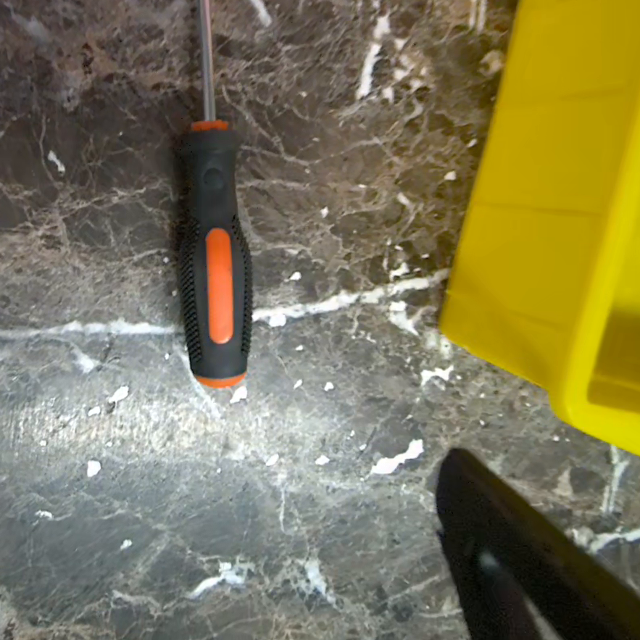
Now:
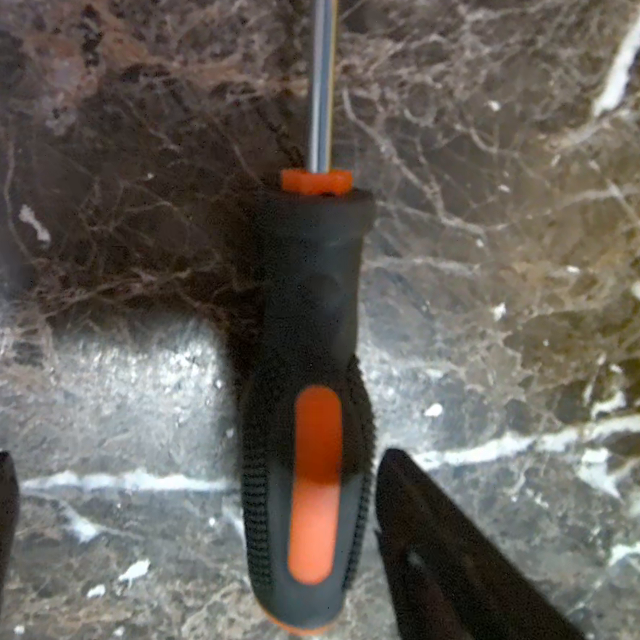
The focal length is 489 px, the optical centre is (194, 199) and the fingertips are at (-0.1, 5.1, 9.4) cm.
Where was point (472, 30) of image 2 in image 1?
[286, 55]
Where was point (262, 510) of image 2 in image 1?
[192, 300]
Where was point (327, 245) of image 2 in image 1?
[215, 152]
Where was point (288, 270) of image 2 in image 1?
[196, 171]
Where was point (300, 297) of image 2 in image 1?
[204, 183]
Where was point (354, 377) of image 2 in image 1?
[236, 227]
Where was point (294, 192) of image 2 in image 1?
[197, 130]
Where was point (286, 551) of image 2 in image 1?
[207, 325]
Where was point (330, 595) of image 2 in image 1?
[234, 351]
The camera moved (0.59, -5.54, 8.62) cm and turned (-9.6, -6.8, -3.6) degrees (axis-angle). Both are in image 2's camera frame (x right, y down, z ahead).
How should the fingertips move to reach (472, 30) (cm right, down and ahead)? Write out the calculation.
Same point in image 1: (286, 55)
Lens distortion: small
Corrected for the turn = (286, 55) rotated by (9.6, 6.8, 3.6) degrees = (369, -37)
Shift in x = 369 - 472 = -103 px
Pixels from centre = 369 - 194 = 175 px
Depth = (focal length * move right - pixels from centre * move ahead) / shift = (489 * 0.59 - 175 * 8.62) / (-103) = (288.51 - 1508.5) / (-103) = -1219.99 / (-103) = 11.8 cm
Right of the camera: about 6.7 cm
Down from the camera: about -3.8 cm
From the fingertips = (right, down, depth) - fingertips = (6.7, -3.8, 11.8) - (-0.1, 5.1, 9.4) = (6.8, -8.9, 2.4) cm
If I closed now, would that point be between the fingertips? no
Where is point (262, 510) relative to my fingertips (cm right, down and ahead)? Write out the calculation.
Same point in image 1: (192, 300)
Lens distortion: small
Corrected for the turn = (192, 300) rotated by (9.6, 6.8, 3.6) degrees = (246, 218)
Shift in y = 218 - 510 = -292 px
Pixels from centre = 218 - 199 = 19 px
Depth = (focal length * move down - pixels from centre * move ahead) / shift = (489 * (-5.54) - 19 * 8.62) / (-292) = (-2709.06 - 163.78) / (-292) = -2872.84 / (-292) = 9.8 cm
Right of the camera: about 1.4 cm
Down from the camera: about 5.9 cm
From the fingertips = (right, down, depth) - fingertips = (1.4, 5.9, 9.8) - (-0.1, 5.1, 9.4) = (1.5, 0.8, 0.4) cm
If I closed now, would that point be between the fingertips? yes
